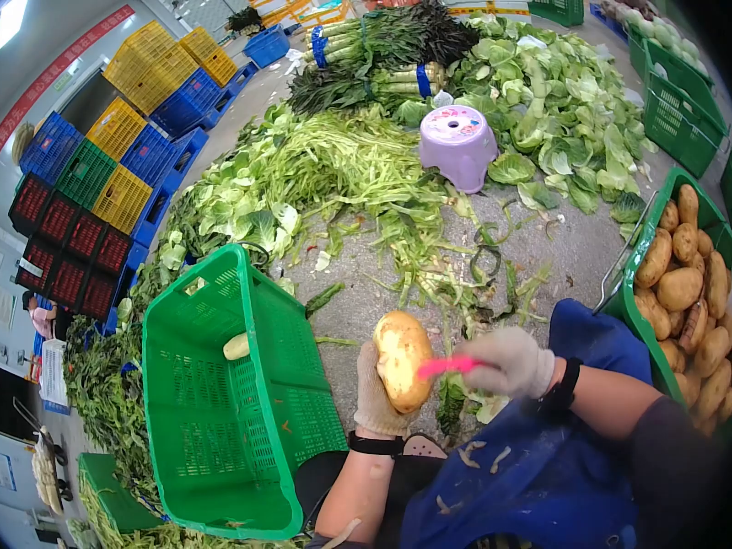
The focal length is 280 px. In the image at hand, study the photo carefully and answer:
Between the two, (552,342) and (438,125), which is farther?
(438,125)

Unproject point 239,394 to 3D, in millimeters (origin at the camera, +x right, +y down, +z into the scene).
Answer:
(-454, 445, 888)

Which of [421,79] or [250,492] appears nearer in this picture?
[250,492]

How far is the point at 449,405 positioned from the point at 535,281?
418 mm

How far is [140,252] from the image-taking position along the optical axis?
1.564 meters

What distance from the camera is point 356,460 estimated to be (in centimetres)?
30.2

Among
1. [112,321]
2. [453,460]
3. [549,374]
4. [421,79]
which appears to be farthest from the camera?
[112,321]

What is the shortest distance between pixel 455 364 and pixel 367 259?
2.184ft

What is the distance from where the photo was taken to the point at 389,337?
33.6cm

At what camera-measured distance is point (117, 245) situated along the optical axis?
1.381 meters

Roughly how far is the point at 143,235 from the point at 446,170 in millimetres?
2052

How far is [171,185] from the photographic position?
1796 millimetres

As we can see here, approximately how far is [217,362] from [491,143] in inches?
48.95

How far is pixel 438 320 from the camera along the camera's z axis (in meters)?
0.767

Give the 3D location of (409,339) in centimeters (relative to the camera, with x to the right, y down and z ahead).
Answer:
(5.2, 7.6, 32.5)

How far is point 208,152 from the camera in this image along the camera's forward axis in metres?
1.901

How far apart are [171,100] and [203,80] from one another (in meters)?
0.382

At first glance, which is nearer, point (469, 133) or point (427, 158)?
point (469, 133)

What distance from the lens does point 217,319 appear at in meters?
0.897

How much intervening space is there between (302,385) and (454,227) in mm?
648

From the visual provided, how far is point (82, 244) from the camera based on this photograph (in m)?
1.106

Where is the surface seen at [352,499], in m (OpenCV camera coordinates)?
(-0.008, 0.283, 0.269)

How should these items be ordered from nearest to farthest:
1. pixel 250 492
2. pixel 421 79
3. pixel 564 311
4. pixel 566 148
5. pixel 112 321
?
1. pixel 564 311
2. pixel 250 492
3. pixel 566 148
4. pixel 421 79
5. pixel 112 321
